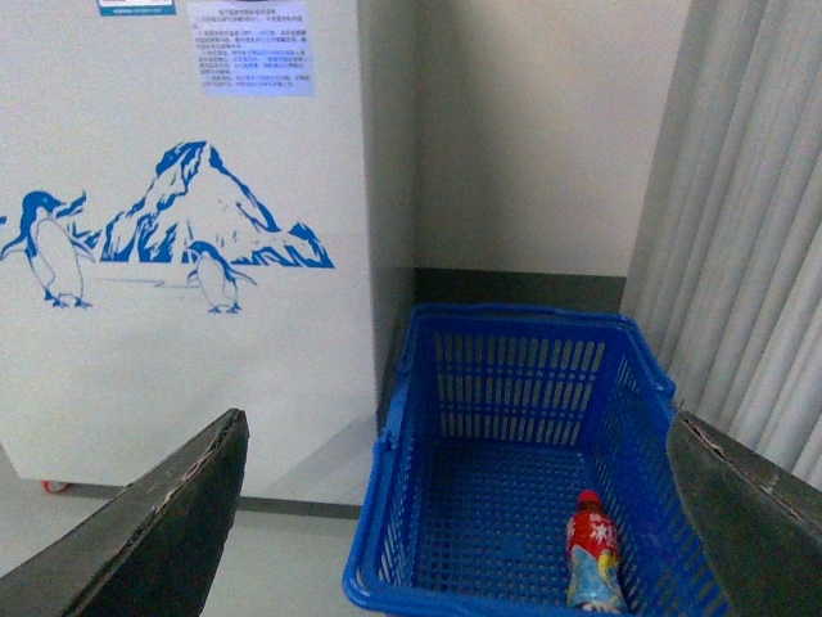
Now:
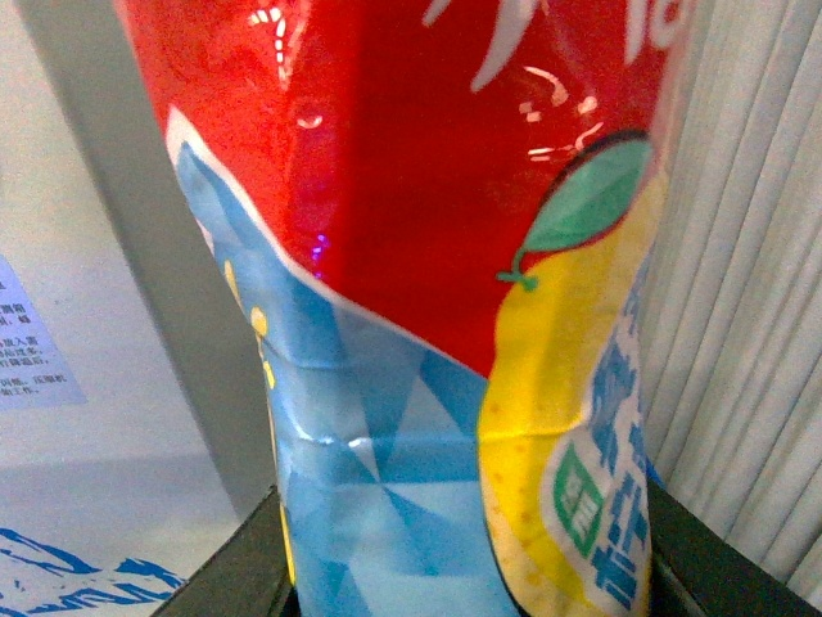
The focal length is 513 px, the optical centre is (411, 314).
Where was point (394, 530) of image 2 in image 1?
out of view
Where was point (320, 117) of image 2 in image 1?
out of view
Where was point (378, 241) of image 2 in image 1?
out of view
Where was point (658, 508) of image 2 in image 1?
on the gripper
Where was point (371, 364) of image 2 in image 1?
out of view
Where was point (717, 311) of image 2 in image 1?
out of view
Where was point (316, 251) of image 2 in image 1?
out of view
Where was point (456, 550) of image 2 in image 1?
out of view
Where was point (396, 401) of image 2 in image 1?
out of view
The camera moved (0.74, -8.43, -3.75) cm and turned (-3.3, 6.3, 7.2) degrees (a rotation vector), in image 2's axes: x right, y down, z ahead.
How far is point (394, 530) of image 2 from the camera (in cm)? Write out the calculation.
Same point in image 1: out of view, so can't triangulate
Depth ≈ 6.0 cm
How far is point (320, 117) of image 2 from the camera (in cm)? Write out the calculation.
Same point in image 1: out of view, so can't triangulate
Depth ≈ 5.1 cm
